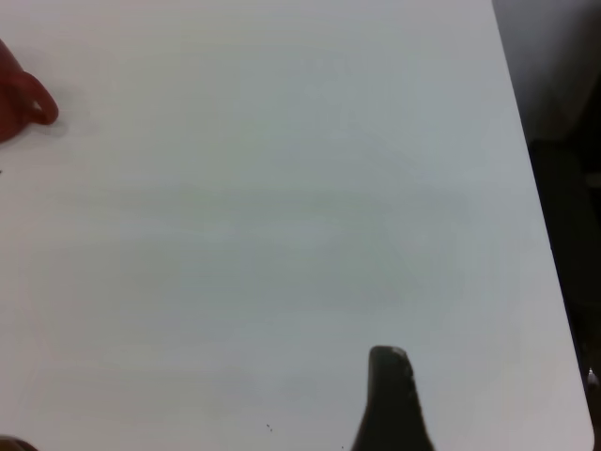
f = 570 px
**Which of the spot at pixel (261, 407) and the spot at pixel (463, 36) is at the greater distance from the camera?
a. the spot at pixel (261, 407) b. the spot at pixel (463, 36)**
b. the spot at pixel (463, 36)

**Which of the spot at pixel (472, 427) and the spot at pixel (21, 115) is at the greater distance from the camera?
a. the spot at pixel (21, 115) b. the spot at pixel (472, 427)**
a. the spot at pixel (21, 115)

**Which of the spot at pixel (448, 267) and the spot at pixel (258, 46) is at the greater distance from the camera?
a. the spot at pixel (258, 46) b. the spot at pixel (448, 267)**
a. the spot at pixel (258, 46)

